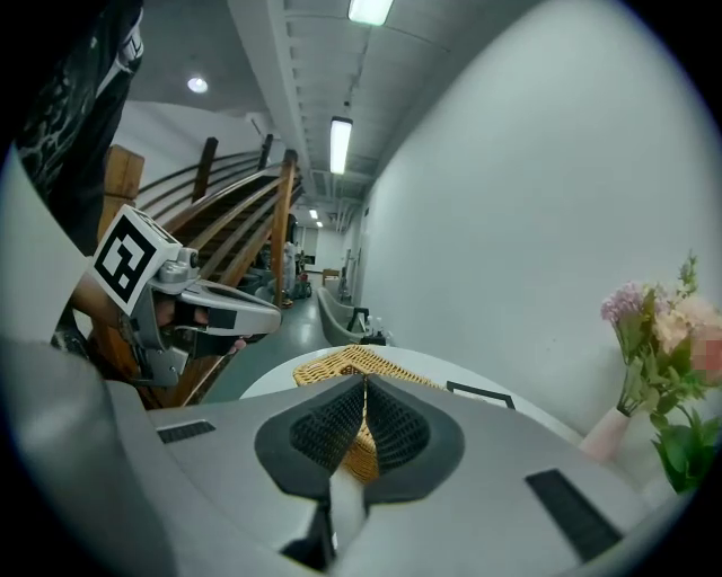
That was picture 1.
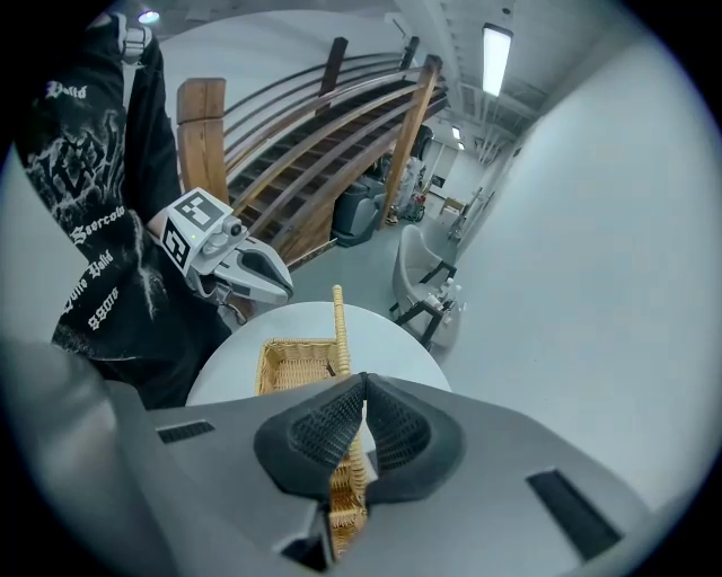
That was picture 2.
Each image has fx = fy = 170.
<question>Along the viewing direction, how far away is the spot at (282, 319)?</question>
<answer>Approx. 37 cm.</answer>
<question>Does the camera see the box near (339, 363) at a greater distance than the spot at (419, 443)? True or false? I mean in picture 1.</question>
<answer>True.</answer>
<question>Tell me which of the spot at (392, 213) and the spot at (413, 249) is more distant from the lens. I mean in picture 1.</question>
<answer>The spot at (392, 213).</answer>
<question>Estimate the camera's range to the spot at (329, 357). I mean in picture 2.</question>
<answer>Approx. 30 cm.</answer>
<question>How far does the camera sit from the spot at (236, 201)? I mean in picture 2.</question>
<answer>Approx. 70 cm.</answer>
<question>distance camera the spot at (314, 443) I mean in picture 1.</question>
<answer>Approx. 6 cm.</answer>
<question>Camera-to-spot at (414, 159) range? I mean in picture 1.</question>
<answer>Approx. 115 cm.</answer>
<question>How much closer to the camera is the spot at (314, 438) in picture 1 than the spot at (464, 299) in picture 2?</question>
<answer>118 cm.</answer>
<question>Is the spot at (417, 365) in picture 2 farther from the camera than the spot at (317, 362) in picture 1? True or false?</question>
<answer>True.</answer>
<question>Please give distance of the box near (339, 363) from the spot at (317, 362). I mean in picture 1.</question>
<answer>Approx. 3 cm.</answer>
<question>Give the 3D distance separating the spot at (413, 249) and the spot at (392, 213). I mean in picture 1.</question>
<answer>Approx. 75 cm.</answer>
